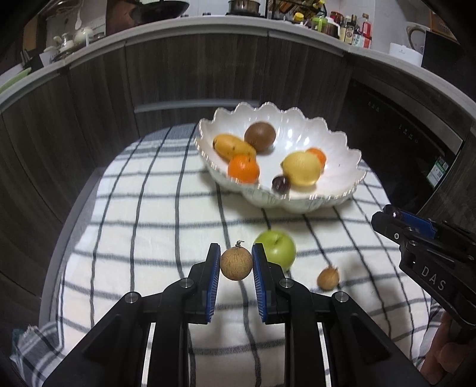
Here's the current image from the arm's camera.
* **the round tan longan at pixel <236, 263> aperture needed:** 2 centimetres.
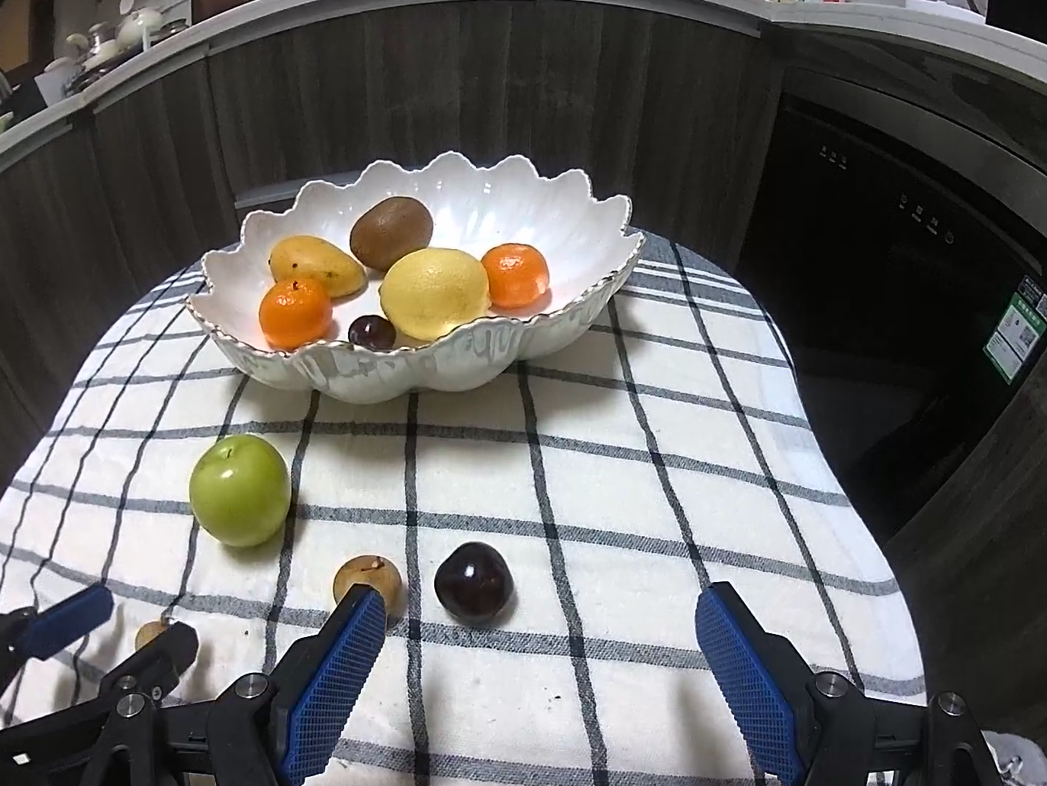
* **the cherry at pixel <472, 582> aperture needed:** 3 centimetres.
